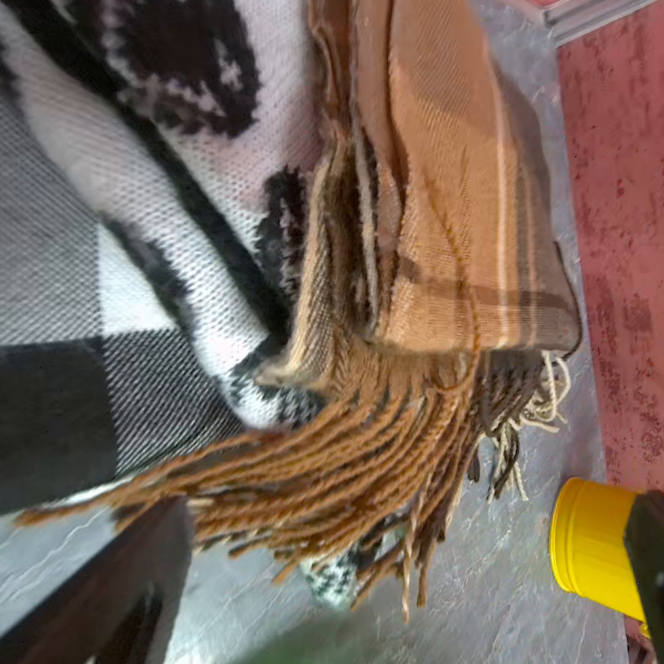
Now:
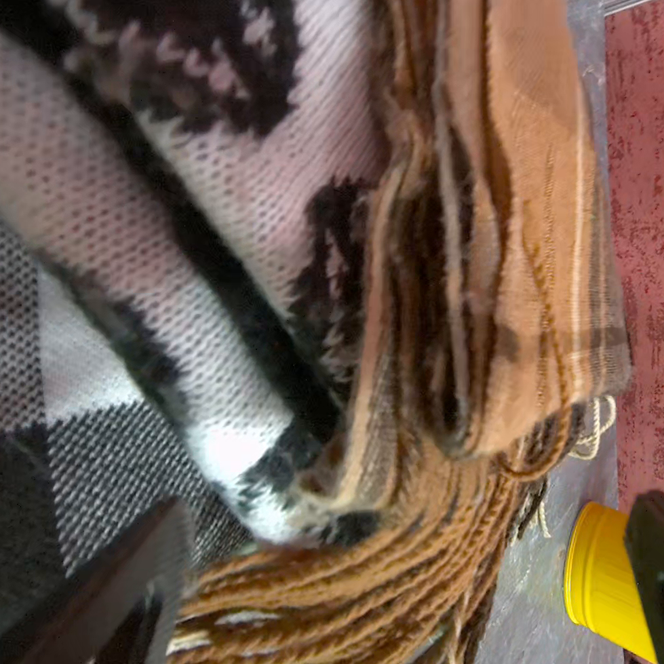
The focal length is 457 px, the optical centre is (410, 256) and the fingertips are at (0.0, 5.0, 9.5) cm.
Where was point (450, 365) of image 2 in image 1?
[366, 282]
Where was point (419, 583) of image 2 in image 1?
[370, 468]
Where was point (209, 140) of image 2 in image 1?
[199, 138]
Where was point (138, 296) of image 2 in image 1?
[160, 239]
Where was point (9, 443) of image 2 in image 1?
[81, 345]
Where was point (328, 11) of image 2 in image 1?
[279, 60]
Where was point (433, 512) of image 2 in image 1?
[367, 395]
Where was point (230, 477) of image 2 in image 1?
[224, 371]
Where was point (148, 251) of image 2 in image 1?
[166, 212]
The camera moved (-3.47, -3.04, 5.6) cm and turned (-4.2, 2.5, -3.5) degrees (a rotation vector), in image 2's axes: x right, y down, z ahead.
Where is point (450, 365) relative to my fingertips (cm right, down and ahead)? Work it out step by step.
Match in image 1: (366, 282)
Lens distortion: small
Corrected for the turn = (366, 282) rotated by (4.2, -2.5, 3.5) degrees = (345, 245)
Parallax in y = 245 - 365 = -120 px
Pixels from centre = 245 - 256 = -11 px
Depth = (focal length * move down - pixels from centre * move ahead) / parallax = (457 * (-3.04) - (-11) * 5.6) / (-120) = (-1389.28 - (-61.6)) / (-120) = -1327.68 / (-120) = 11.1 cm
Right of the camera ~ 1.0 cm
Down from the camera ~ 2.5 cm
Offset = (right, down, depth) - fingertips = (1.0, 2.5, 11.1) - (0.0, 5.0, 9.5) = (1.0, -2.5, 1.6) cm
Is that point where the fingertips would close? no
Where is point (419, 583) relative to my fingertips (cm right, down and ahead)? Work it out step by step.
Match in image 1: (370, 468)
Lens distortion: small
Corrected for the turn = (370, 468) rotated by (4.2, -2.5, 3.5) degrees = (340, 426)
Parallax in y = 426 - 583 = -157 px
Pixels from centre = 426 - 256 = 170 px
Depth = (focal length * move down - pixels from centre * move ahead) / parallax = (457 * (-3.04) - 170 * 5.6) / (-157) = (-1389.28 - 952) / (-157) = -2341.28 / (-157) = 14.9 cm
Right of the camera ~ 0.3 cm
Down from the camera ~ 10.0 cm
Offset = (right, down, depth) - fingertips = (0.3, 10.0, 14.9) - (0.0, 5.0, 9.5) = (0.3, 5.0, 5.4) cm
Is that point where the fingertips would close? no
